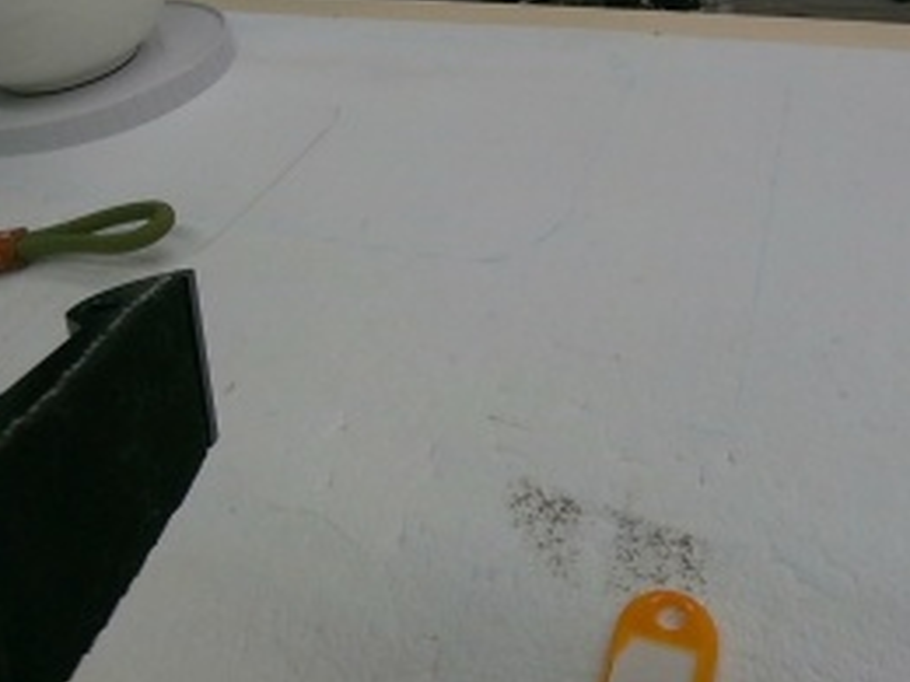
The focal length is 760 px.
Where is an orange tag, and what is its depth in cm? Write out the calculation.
Pixel: (663, 645)
Edges: (614, 640), (715, 640)
Span in pixels = 715 - 614 = 101 px
True span ≈ 2.1 cm
Distance = focal length * true span / span in pixels = 760 * 2.1 / 101 = 15.8 cm
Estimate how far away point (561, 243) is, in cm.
27.5
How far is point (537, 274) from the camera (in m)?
0.263
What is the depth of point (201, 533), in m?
0.197
